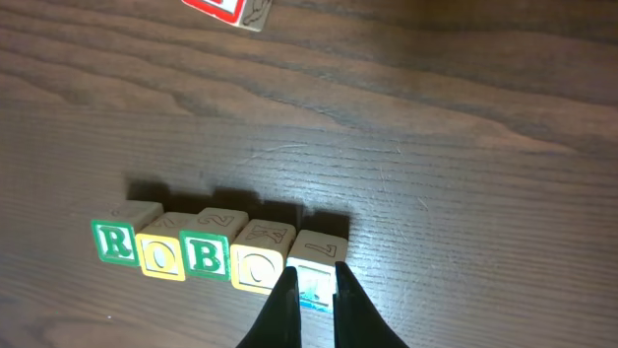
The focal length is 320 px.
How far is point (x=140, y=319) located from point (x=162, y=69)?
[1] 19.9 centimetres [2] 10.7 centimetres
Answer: 1
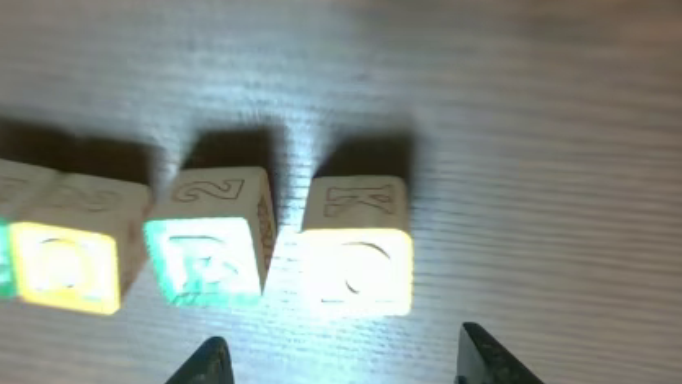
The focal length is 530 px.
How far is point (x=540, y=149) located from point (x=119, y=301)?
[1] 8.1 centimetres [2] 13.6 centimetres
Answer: 2
